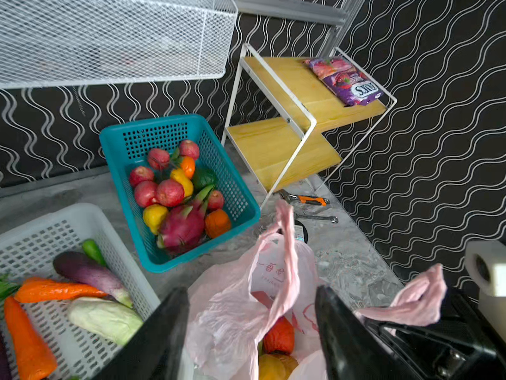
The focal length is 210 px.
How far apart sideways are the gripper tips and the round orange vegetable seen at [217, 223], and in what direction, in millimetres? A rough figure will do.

Left 78 mm

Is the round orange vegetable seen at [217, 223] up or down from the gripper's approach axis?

Down

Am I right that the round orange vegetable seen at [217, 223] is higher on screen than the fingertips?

Yes

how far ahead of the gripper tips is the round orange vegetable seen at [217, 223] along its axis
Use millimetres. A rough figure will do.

338 mm

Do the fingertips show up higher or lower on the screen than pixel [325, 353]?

Higher

